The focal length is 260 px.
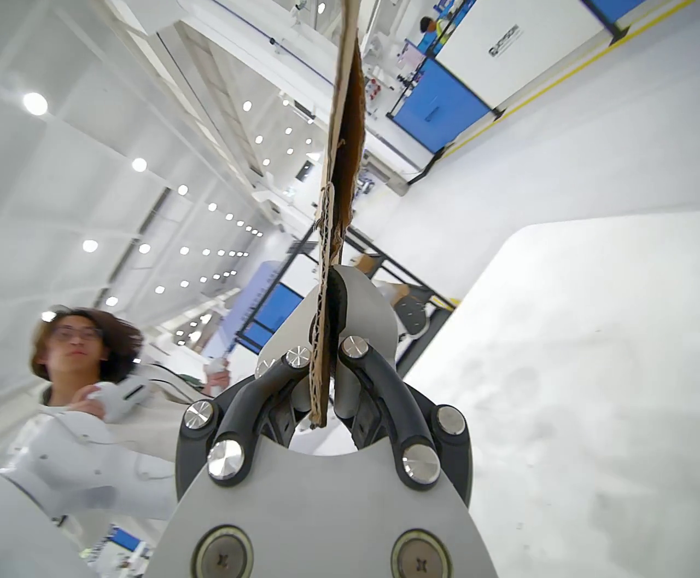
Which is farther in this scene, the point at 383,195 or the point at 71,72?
the point at 383,195

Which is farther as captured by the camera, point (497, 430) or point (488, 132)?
point (488, 132)

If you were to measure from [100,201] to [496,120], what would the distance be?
5043 mm

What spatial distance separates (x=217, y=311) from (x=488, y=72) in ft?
19.286

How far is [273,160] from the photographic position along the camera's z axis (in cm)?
541.5

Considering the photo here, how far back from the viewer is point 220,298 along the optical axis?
575.1 cm

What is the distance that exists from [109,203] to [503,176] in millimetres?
4590

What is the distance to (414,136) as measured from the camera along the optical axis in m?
4.319

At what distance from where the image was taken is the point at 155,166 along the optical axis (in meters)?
3.689

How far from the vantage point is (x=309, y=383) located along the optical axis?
3.36 inches

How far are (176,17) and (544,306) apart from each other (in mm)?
3567

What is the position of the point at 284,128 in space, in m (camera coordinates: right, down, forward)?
(-0.987, -3.106, 5.221)

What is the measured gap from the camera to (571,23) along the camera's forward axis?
5.752 feet

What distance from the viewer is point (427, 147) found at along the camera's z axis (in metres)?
4.376

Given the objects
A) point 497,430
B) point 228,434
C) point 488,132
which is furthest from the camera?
point 488,132

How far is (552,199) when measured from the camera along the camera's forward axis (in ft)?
4.865

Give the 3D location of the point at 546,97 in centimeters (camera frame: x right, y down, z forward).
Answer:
(198.8, -171.0, 218.6)
